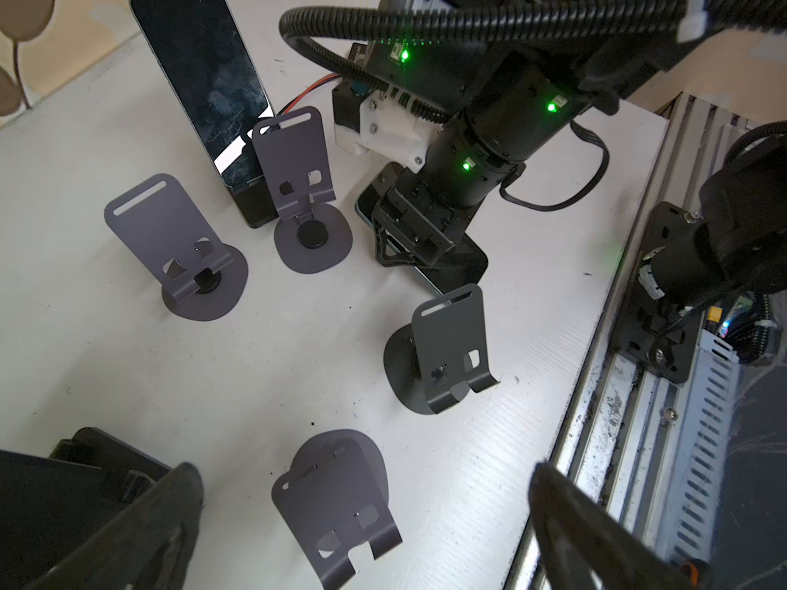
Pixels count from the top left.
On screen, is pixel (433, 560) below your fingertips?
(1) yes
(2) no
(1)
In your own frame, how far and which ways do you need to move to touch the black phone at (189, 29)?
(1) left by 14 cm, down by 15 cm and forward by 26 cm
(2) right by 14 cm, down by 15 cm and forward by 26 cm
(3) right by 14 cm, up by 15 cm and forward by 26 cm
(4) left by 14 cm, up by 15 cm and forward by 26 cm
(4)
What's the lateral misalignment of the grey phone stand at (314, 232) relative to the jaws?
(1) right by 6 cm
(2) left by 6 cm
(2)
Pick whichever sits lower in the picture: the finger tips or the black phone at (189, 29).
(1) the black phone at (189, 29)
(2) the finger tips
(2)
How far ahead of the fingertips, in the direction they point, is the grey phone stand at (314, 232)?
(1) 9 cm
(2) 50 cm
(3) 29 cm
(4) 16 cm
(3)
